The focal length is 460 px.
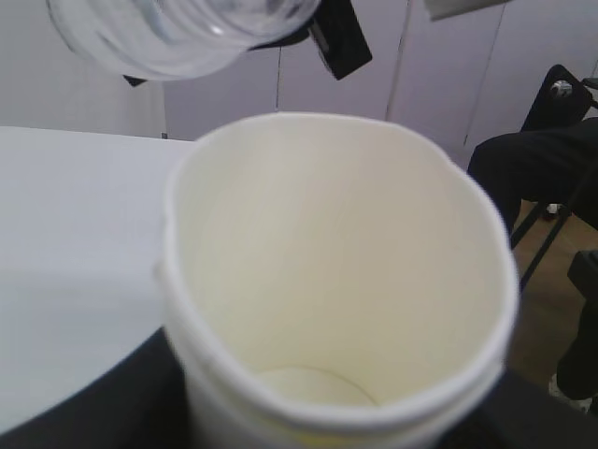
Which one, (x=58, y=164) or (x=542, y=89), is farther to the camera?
(x=542, y=89)

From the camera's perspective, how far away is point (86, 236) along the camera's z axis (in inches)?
14.22

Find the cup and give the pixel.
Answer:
(341, 282)

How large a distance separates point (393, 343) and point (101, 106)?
1103mm

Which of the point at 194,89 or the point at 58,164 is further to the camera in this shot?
the point at 194,89

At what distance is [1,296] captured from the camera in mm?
294

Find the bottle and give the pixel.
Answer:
(178, 32)

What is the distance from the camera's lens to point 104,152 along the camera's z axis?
1.642 feet

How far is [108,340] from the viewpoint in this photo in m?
0.273

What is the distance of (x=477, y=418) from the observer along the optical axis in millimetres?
68

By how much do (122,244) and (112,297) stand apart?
62 mm

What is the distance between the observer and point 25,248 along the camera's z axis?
0.340m

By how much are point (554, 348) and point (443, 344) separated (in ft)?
4.654

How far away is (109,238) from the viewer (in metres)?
0.362

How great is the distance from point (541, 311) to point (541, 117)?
1.920 feet

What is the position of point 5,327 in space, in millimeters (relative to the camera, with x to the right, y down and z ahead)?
(-173, 70, 272)

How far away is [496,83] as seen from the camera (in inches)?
68.39

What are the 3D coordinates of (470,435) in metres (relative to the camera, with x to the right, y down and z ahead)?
(0.025, 0.033, 0.068)
